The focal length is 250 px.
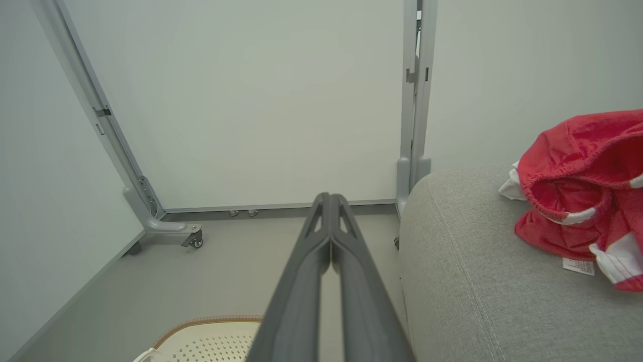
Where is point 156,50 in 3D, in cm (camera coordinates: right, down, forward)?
(-47.7, -38.0, 69.9)

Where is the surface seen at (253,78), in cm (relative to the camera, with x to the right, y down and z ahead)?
(-19.6, -29.9, 71.7)

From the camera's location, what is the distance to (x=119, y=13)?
0.657 metres

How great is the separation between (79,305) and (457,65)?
131.2cm

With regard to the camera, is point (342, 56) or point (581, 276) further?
point (342, 56)

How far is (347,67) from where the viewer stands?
0.679m

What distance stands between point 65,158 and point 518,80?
4.049ft

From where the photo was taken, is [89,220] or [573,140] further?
[89,220]

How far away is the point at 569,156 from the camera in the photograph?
0.746ft

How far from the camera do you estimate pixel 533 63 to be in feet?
2.044

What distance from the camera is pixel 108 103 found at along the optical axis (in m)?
0.788

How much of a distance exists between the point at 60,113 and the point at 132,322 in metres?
0.591

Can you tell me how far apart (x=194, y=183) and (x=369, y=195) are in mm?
647

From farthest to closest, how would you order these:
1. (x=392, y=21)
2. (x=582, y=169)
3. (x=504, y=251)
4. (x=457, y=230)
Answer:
(x=392, y=21)
(x=457, y=230)
(x=504, y=251)
(x=582, y=169)

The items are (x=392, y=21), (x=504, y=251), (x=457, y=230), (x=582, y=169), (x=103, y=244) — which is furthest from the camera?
(x=103, y=244)

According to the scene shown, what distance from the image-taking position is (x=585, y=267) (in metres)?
0.229

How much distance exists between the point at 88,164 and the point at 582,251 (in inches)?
40.97

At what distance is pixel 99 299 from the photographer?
731 mm

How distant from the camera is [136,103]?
0.782 m

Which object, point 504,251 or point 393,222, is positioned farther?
point 393,222

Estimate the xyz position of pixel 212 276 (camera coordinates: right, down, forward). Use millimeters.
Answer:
(-337, 298, 760)

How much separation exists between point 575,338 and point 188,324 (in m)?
0.548

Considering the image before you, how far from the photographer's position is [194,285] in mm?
735
